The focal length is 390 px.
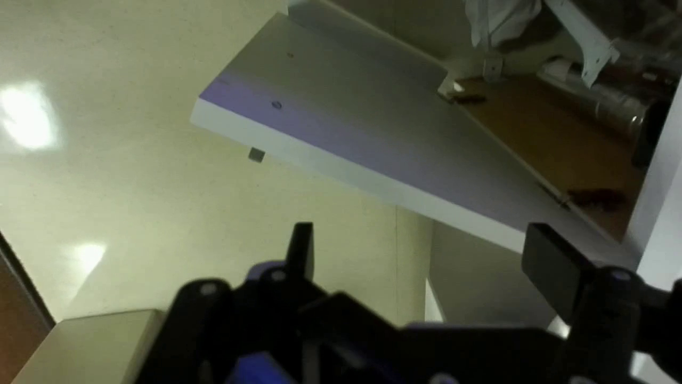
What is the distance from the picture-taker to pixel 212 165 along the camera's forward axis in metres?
1.24

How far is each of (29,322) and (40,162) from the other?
66.2 centimetres

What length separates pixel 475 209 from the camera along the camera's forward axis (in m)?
0.35

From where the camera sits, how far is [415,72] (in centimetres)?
107.8

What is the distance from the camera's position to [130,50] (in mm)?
1042

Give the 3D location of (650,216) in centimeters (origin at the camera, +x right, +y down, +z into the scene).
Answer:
(28.3, 2.1, 36.1)

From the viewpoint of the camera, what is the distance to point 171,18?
101.1 centimetres

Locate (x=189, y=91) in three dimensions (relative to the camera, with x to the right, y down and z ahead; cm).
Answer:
(-43.6, -29.1, 111.3)

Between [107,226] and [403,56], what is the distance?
110.1 cm

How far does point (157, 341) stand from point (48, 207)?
147.4 centimetres

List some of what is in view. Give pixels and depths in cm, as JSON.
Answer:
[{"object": "open door", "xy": [362, 122], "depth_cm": 42.2}]

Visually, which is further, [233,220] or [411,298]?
[411,298]

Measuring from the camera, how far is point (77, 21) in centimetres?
99.6

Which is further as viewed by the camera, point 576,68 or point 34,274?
point 34,274

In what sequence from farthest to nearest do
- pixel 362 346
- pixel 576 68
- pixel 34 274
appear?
pixel 34 274 > pixel 576 68 > pixel 362 346

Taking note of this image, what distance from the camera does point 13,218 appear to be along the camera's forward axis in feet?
4.13

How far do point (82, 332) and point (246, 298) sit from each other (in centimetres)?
169.0

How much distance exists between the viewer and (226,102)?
11.39 inches
